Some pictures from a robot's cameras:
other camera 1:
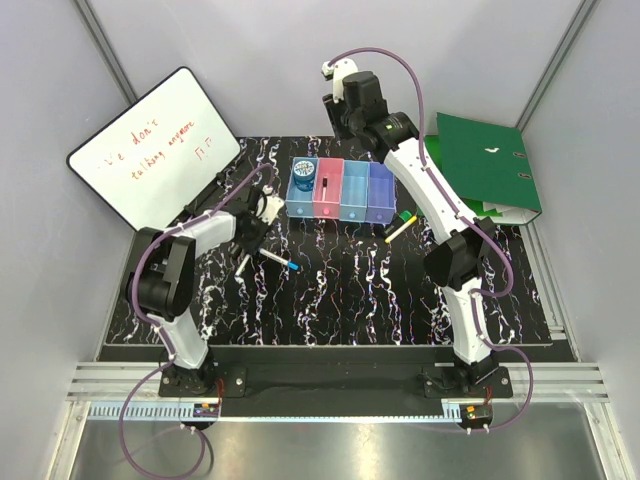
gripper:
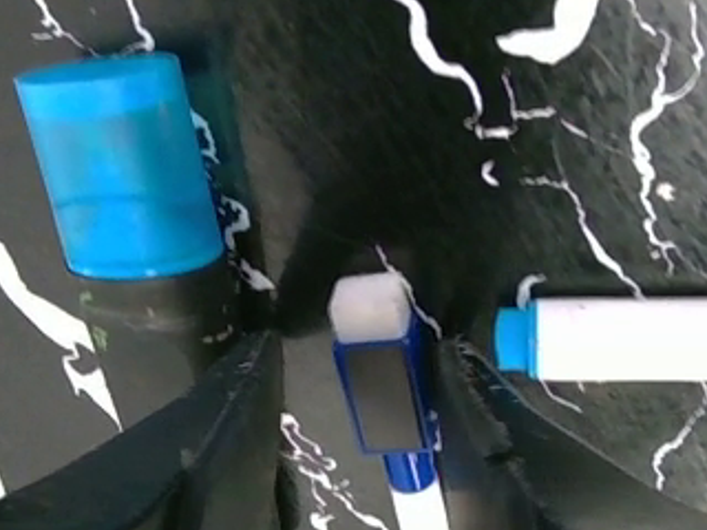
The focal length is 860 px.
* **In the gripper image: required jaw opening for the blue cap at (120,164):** 26 mm.
